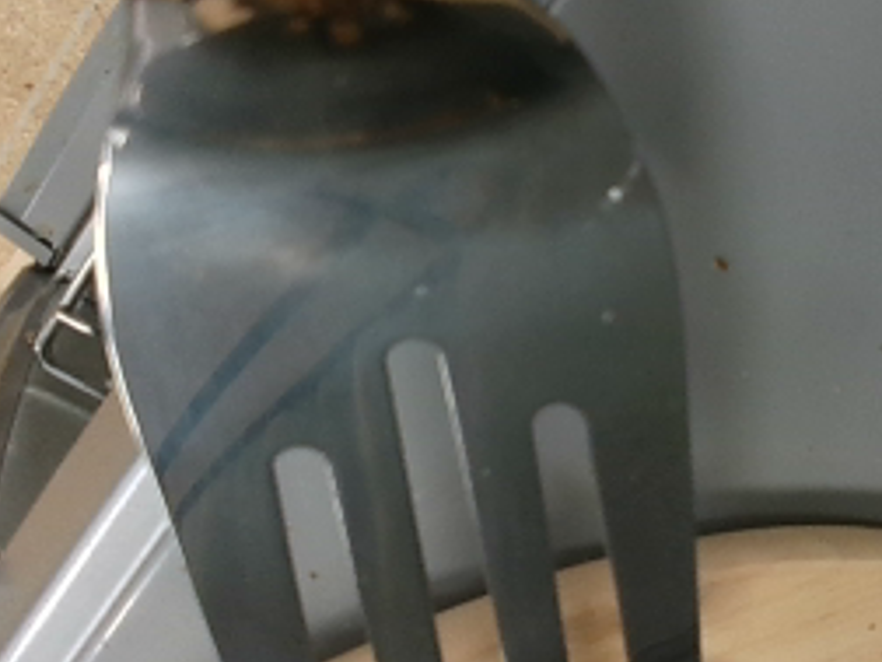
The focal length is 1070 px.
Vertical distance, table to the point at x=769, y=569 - 1.6 centimetres
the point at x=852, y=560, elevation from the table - 1.6 centimetres
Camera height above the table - 13.5 centimetres
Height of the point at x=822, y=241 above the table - 0.0 centimetres
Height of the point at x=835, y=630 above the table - 1.7 centimetres
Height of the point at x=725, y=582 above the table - 1.7 centimetres
